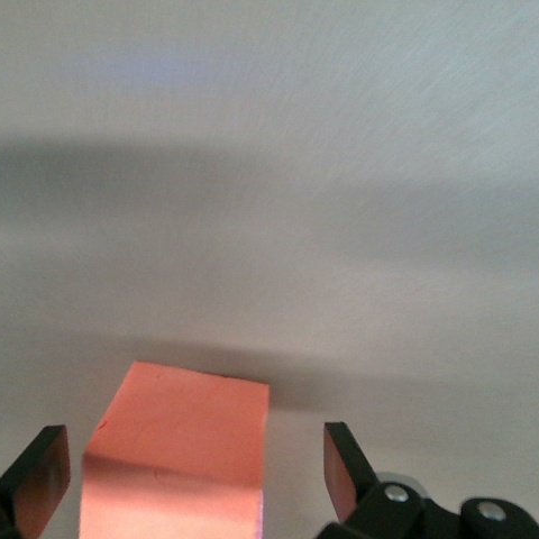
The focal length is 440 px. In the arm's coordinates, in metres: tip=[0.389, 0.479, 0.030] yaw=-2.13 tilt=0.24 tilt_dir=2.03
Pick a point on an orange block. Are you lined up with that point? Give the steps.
Orange block: pixel (180, 450)
Going straight down, the gripper lands at: (197, 429)
Error right in the picture ≈ -0.002 m
Error up in the picture ≈ 0.007 m, after correcting for the viewing angle (in raw pixels, the point is below the landing spot)
Picture right, in the arm's axes = (cos(yaw), sin(yaw)) = (cos(-2.13), sin(-2.13)) = (-0.531, -0.848)
Picture up, in the arm's axes = (-sin(yaw), cos(yaw)) = (0.848, -0.531)
Move = error right × picture right + error up × picture up = -0.002 × (-0.531, -0.848) + 0.007 × (0.848, -0.531) = (0.007, -0.002) m
Goal = tip + move = (0.389, 0.479) + (0.007, -0.002) = (0.396, 0.477) m
Distance to move = √(0.007² + (-0.002)²) = 0.007 m
Lined up (within 0.02 m)? 0.007 < 0.02, so yes
